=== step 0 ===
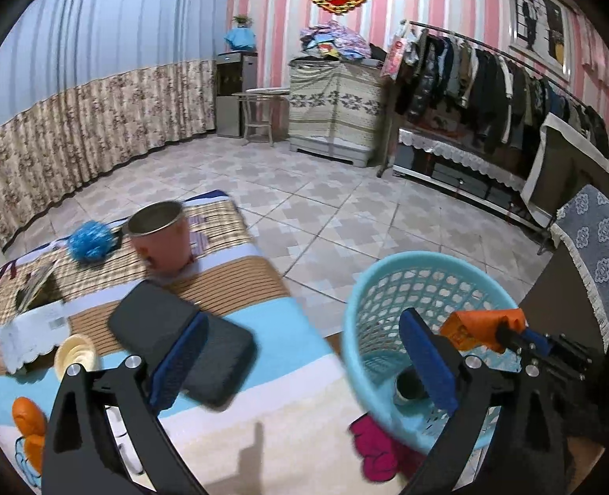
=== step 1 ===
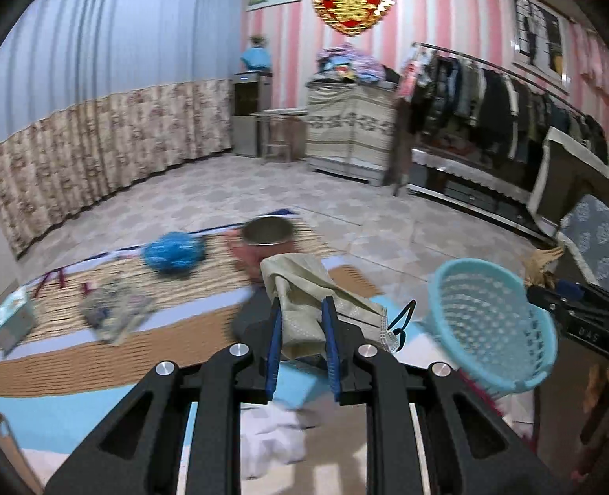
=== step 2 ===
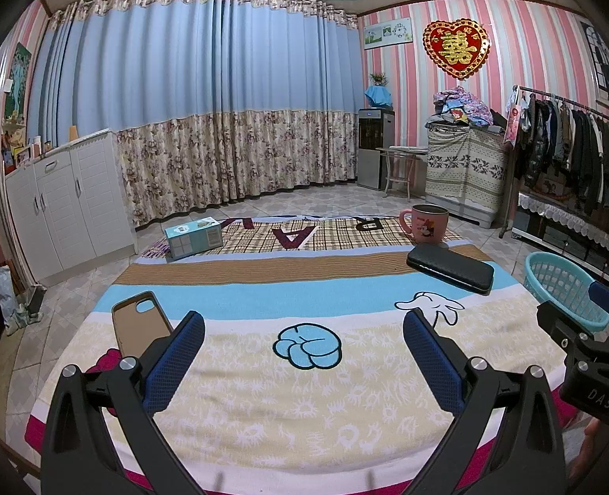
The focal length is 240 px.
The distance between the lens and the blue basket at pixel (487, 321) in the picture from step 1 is 36.1 centimetres.
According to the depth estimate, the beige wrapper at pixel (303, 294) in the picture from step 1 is 13.3 centimetres from the camera.
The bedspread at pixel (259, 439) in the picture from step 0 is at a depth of 13.8 centimetres.
